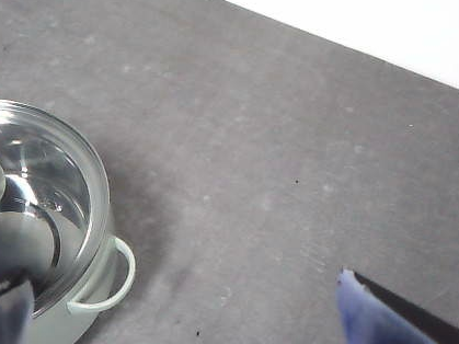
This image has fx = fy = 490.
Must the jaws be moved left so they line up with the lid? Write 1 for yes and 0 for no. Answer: 1
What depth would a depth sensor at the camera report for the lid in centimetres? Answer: 55.2 centimeters.
